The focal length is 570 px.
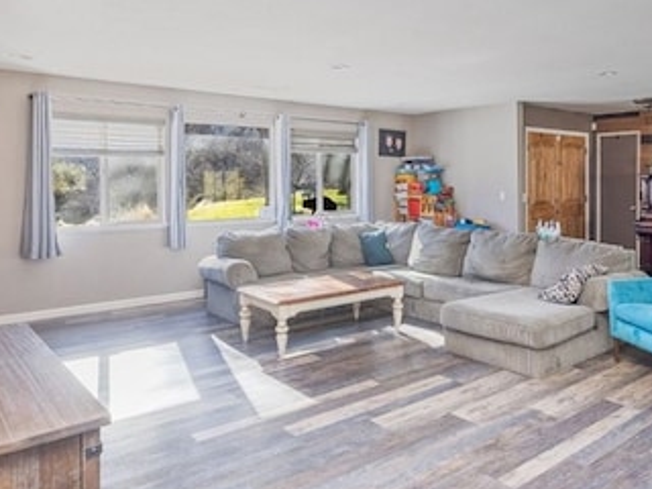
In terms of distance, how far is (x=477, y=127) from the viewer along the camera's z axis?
762 centimetres

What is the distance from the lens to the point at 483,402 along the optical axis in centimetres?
351

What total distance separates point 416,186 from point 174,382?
476cm

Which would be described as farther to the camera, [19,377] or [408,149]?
[408,149]

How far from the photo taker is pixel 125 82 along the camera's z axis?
6.28 m

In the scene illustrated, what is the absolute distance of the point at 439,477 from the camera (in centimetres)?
272

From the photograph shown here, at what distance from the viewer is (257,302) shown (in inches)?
190

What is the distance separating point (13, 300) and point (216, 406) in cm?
328

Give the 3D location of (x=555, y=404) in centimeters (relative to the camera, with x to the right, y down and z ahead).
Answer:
(140, 96, 341)

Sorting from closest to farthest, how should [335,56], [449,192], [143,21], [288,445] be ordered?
[288,445], [143,21], [335,56], [449,192]

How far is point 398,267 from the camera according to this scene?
245 inches

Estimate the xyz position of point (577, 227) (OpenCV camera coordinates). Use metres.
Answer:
(3.90, -0.27, 8.37)

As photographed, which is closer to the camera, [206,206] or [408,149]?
[206,206]

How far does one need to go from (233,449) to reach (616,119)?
24.6ft

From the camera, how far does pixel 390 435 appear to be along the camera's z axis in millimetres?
3183

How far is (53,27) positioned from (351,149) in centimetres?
458

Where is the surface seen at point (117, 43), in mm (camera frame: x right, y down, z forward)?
(-1496, -1499, 4429)

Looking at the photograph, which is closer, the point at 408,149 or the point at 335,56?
the point at 335,56

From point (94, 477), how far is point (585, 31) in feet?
11.9

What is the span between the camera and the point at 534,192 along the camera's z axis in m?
7.51

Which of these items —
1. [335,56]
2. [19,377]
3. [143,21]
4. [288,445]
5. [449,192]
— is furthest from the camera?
[449,192]

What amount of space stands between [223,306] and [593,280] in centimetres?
344

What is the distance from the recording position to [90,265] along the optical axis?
6.41 m
